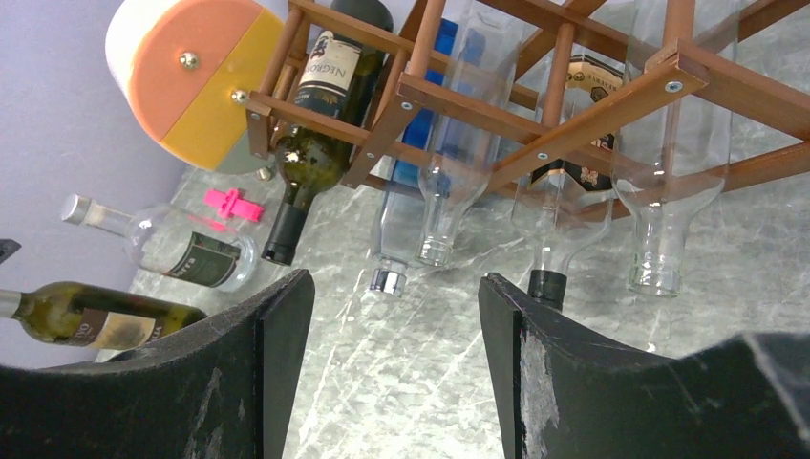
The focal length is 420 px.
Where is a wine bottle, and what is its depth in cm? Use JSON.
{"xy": [72, 313], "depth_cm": 47.6}
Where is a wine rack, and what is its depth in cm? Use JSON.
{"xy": [684, 69], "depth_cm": 18.7}
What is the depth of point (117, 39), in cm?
53.0
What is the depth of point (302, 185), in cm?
40.0
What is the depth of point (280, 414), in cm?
11.3
